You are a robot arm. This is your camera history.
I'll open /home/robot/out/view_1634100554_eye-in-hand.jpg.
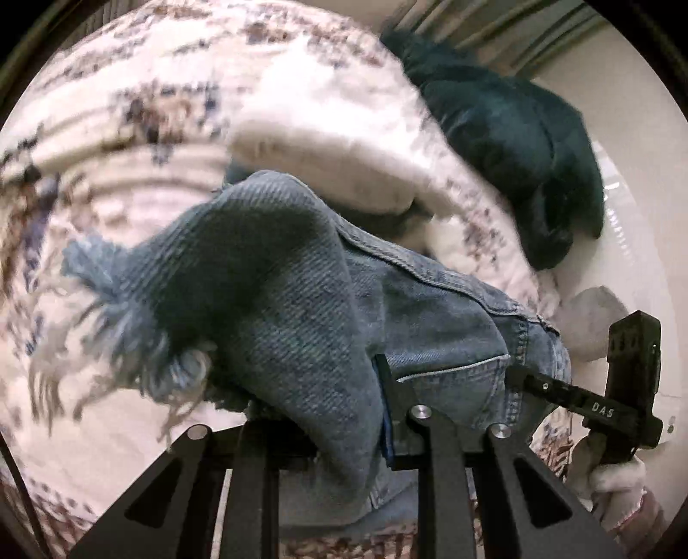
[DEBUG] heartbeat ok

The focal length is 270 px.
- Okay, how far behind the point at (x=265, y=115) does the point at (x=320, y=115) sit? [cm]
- approximately 4.1 cm
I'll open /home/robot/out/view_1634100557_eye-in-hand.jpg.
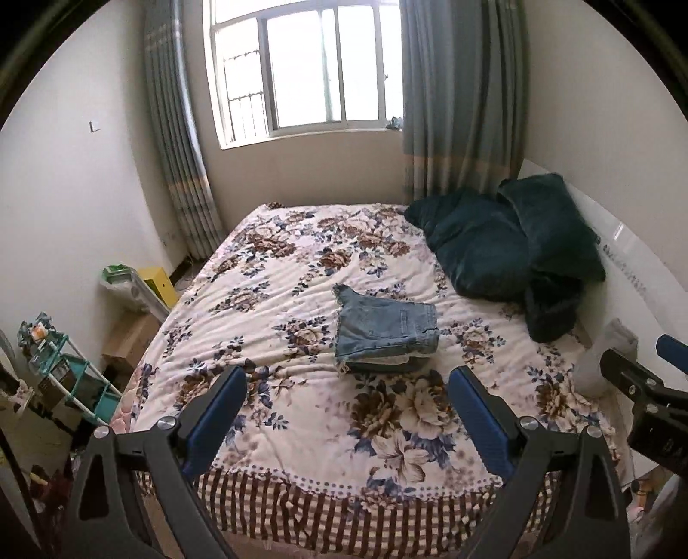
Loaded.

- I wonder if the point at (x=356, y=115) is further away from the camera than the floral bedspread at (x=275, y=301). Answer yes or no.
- yes
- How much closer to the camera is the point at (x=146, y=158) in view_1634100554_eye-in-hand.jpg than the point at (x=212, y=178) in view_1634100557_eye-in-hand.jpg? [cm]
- 175.0 cm
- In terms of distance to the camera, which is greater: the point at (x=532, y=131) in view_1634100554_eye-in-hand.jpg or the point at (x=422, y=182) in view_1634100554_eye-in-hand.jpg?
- the point at (x=532, y=131) in view_1634100554_eye-in-hand.jpg
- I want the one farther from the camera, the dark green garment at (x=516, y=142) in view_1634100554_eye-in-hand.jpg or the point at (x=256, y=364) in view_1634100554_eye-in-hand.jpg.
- the dark green garment at (x=516, y=142) in view_1634100554_eye-in-hand.jpg
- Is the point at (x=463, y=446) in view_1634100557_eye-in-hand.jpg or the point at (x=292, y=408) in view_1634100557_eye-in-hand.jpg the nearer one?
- the point at (x=463, y=446) in view_1634100557_eye-in-hand.jpg
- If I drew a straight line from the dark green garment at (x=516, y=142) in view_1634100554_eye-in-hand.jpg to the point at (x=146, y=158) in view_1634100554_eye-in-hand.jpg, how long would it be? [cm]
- approximately 80.8 cm
